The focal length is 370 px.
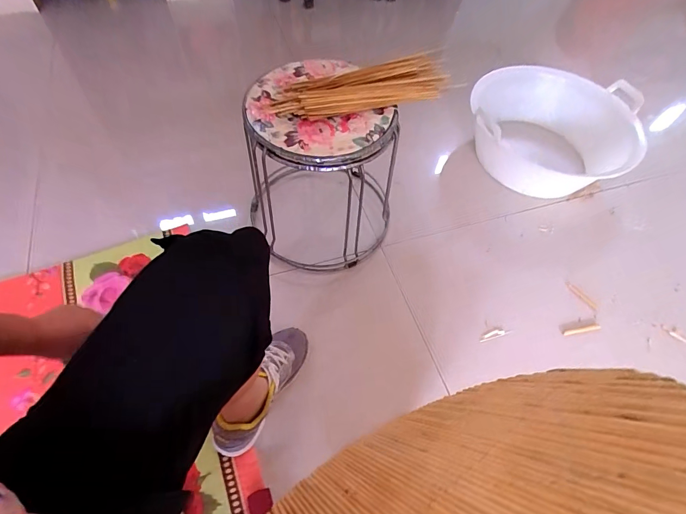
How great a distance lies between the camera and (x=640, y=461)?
1.087ft

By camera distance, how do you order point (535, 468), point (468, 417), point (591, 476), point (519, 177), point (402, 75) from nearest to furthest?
1. point (591, 476)
2. point (535, 468)
3. point (468, 417)
4. point (402, 75)
5. point (519, 177)

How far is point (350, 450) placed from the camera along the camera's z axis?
0.643 m

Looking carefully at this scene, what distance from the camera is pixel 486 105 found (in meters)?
1.144

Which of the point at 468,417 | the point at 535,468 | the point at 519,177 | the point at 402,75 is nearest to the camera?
the point at 535,468

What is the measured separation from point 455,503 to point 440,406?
0.935 feet

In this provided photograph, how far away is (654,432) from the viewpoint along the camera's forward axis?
35.8cm

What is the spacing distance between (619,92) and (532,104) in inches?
8.87

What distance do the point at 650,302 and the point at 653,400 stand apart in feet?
2.116

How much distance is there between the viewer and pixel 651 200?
3.731ft

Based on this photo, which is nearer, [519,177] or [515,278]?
[515,278]

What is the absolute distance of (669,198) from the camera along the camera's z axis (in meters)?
1.150

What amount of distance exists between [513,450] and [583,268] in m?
0.690

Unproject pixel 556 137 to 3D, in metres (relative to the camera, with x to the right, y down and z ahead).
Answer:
(0.699, -0.392, 1.210)

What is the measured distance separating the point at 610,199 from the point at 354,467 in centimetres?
105.9

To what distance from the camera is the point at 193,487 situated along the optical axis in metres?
0.631

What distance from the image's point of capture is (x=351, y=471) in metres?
0.566

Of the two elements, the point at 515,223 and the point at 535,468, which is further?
the point at 515,223

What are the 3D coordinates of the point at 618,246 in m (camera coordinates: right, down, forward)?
(0.739, -0.027, 0.991)

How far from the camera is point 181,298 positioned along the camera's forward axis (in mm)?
386

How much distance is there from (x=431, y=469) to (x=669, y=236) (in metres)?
1.061

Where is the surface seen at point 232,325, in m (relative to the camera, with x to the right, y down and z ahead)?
(-0.124, 0.077, 0.411)
